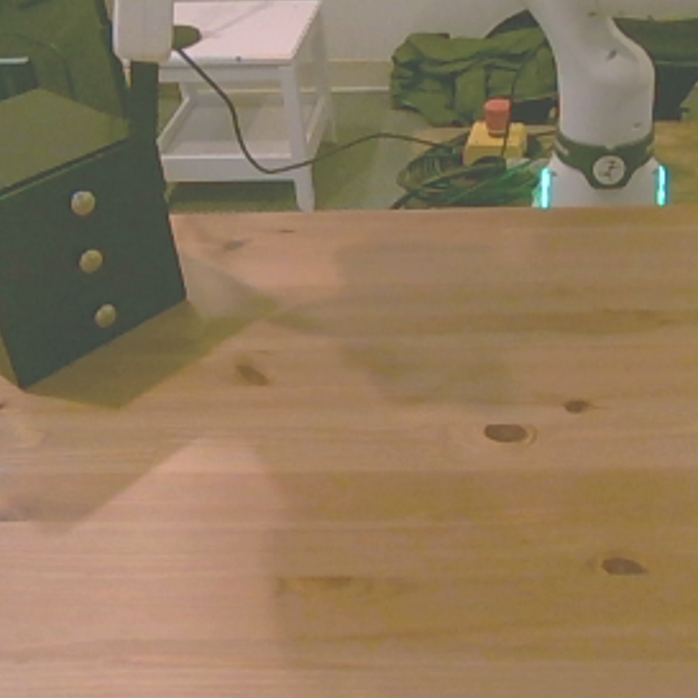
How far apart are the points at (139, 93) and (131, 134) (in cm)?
3.6
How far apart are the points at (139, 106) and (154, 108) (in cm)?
1.1
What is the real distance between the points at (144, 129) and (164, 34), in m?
0.14
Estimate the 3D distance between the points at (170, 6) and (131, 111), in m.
0.14
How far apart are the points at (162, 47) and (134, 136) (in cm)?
13.9
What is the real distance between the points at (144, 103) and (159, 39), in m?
0.12
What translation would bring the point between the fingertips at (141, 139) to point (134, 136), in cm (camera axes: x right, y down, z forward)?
-0.2, 0.0, -1.1
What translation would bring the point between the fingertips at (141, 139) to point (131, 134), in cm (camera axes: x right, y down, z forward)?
-0.4, -0.2, -1.3
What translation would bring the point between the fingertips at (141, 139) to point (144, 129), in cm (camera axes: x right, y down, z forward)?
0.6, -0.6, -1.3
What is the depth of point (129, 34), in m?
0.63
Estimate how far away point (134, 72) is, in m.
0.72
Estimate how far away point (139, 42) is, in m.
0.63
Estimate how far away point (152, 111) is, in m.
0.75
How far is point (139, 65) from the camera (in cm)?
72.1
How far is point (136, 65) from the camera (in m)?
0.72
